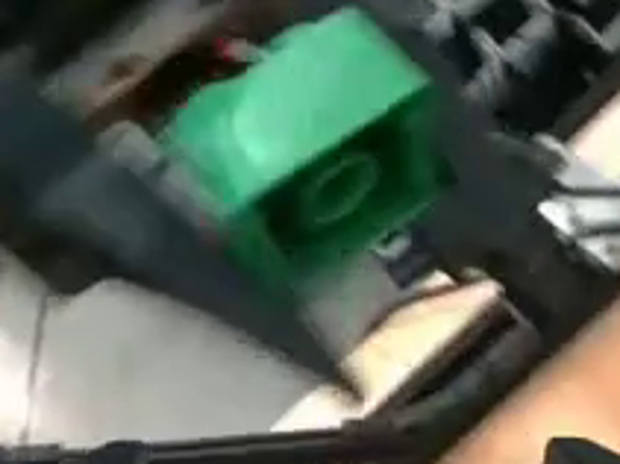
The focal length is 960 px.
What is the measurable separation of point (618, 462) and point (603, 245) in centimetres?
56.4

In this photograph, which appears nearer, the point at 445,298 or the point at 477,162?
the point at 477,162

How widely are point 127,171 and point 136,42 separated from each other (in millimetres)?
39

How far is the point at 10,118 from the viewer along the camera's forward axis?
158 millimetres

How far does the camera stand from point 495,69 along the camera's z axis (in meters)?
2.249

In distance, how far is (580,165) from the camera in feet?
2.405

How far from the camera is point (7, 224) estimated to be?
0.562 feet

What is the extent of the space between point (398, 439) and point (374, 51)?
0.517 meters

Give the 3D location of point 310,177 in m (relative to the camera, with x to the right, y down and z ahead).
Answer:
(0.000, -0.008, 0.149)

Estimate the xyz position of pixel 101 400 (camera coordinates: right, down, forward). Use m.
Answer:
(-0.775, 0.626, 3.448)

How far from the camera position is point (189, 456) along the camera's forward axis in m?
0.608

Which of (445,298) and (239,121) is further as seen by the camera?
(445,298)

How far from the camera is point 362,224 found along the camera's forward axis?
155mm

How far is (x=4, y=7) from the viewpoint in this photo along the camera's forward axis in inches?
6.96

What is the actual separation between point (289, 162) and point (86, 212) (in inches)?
1.46

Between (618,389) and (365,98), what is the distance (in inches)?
18.78

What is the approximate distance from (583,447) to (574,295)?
548 millimetres

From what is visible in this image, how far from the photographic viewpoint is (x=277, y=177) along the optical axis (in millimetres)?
144

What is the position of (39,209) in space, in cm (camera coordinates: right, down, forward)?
(-4.8, -0.4, 16.6)

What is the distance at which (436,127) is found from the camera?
0.153 m
